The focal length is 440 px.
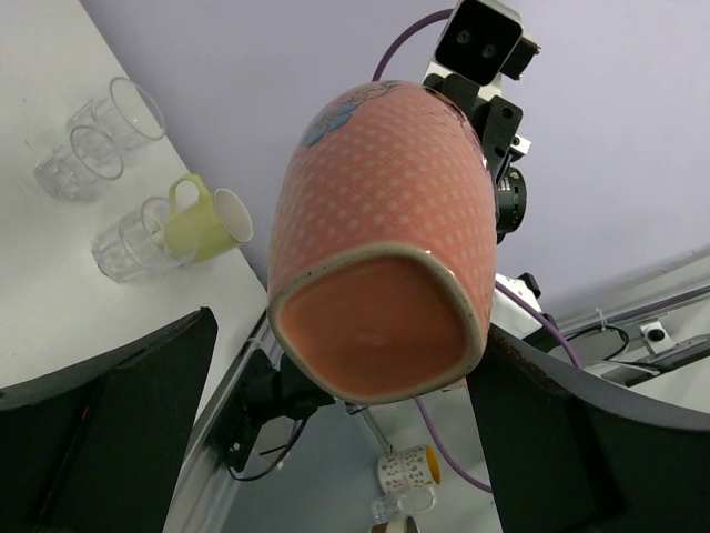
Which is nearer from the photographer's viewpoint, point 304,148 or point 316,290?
point 316,290

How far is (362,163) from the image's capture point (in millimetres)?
112

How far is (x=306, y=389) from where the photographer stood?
0.57m

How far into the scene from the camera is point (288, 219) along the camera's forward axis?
0.12 m

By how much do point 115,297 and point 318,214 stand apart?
19.01 inches

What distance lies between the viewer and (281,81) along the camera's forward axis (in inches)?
28.17

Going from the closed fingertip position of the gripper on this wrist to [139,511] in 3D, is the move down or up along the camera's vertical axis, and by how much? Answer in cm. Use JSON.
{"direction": "down", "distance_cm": 3.9}

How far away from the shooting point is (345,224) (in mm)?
99

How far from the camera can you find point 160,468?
11.0 cm

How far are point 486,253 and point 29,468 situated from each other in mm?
102

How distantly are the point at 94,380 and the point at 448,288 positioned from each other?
76mm

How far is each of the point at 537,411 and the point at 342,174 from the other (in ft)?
0.23

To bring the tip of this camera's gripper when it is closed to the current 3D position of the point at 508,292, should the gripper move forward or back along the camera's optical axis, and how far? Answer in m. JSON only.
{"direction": "forward", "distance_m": 0.323}

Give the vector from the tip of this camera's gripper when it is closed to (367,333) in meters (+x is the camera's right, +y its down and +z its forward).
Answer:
(0.009, -0.002, -0.042)

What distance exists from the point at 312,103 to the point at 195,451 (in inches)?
21.69

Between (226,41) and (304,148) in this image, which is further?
(226,41)

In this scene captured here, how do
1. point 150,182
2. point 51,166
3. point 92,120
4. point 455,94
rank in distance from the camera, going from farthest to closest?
point 150,182
point 92,120
point 51,166
point 455,94

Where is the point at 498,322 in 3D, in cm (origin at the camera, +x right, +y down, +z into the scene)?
(16.0, 5.9, 47.8)

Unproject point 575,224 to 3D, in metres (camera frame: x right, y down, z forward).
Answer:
(0.396, -0.079, 0.770)

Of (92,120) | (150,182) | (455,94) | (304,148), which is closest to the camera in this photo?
(304,148)

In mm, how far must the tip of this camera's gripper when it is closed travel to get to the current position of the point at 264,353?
598

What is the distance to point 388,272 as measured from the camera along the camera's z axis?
9.6cm

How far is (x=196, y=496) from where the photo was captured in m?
0.49

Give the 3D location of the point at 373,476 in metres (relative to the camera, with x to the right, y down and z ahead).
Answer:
(0.044, 0.453, 0.945)

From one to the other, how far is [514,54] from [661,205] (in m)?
0.64

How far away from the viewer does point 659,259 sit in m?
0.78

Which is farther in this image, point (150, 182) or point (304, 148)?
point (150, 182)
